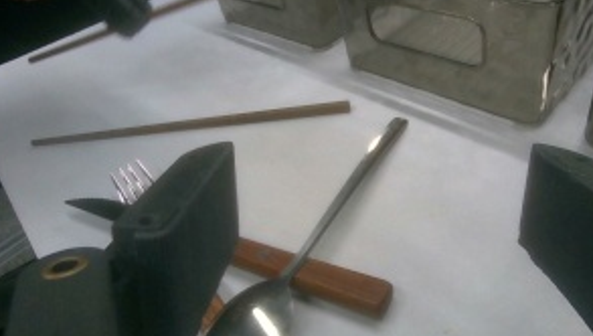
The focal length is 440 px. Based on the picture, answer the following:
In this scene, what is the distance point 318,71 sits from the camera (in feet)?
1.11

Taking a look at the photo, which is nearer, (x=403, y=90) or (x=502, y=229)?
(x=502, y=229)

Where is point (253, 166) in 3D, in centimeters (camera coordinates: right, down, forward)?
(-2.5, -0.1, 27.7)

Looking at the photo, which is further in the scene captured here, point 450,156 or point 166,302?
point 450,156

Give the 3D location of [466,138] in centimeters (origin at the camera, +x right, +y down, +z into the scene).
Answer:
(9.9, -1.7, 24.7)

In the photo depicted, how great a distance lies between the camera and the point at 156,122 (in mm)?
343

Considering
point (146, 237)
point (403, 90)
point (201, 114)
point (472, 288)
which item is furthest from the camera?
point (201, 114)

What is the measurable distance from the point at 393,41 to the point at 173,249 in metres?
0.25

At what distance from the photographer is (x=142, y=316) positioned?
73mm

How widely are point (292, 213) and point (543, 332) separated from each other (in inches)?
5.12

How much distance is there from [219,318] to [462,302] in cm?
10.1

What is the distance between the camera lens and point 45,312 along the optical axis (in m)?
0.06

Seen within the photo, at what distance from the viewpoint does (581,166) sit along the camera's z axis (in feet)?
0.27

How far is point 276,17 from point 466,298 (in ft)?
0.93

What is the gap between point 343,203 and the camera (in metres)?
0.23

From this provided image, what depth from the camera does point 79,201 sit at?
0.28 m

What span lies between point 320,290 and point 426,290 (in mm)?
46

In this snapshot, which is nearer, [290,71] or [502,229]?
[502,229]

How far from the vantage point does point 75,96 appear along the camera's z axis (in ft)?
1.33

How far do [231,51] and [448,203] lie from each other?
0.845 ft

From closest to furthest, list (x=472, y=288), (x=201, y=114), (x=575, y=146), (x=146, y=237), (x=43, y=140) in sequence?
(x=146, y=237)
(x=472, y=288)
(x=575, y=146)
(x=201, y=114)
(x=43, y=140)

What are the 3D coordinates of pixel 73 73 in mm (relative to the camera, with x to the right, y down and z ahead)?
(-214, -92, 441)

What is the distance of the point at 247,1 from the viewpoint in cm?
39.2
